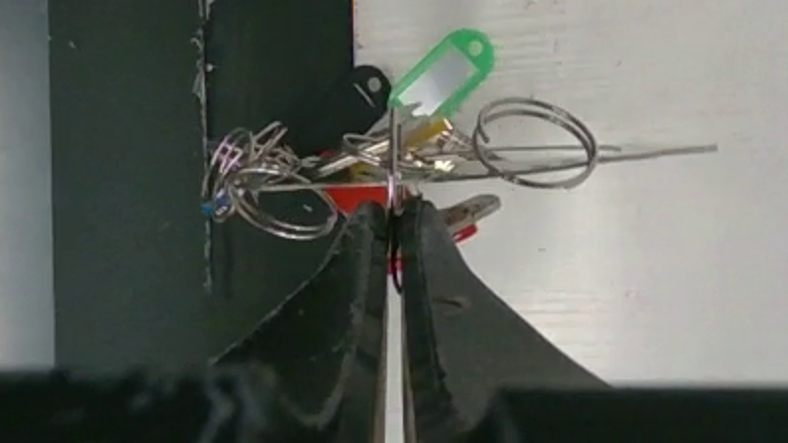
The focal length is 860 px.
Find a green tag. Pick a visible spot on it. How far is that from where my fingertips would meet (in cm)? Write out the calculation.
Where the fingertips would meet: at (396, 219), depth ≈ 14.9 cm
Green tag: at (435, 88), depth ≈ 34.8 cm
Ahead = object depth - fingertip depth = 34.8 - 14.9 = 19.9 cm
Right of the fingertips ≈ 1.4 cm
Down from the fingertips ≈ -2.9 cm
Straight-line distance = √(ahead² + right² + down²) = √(19.9² + 1.4² + (-2.9)²) = 20.2 cm
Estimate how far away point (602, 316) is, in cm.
34.9
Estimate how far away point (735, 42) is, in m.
0.339
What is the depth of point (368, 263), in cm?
11.2
